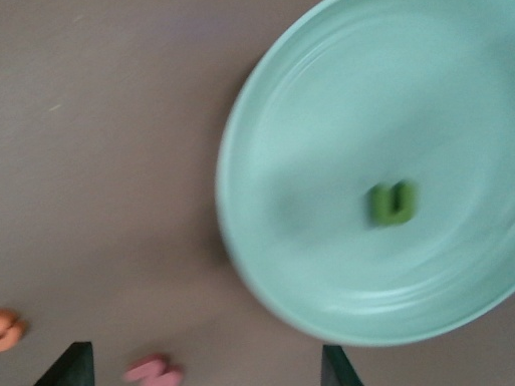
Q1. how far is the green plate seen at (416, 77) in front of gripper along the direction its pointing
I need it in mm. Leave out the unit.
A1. 53

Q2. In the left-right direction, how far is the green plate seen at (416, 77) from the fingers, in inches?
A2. right: 4.2

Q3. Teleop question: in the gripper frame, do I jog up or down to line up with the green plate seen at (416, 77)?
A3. up

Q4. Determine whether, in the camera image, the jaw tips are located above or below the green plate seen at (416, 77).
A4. below

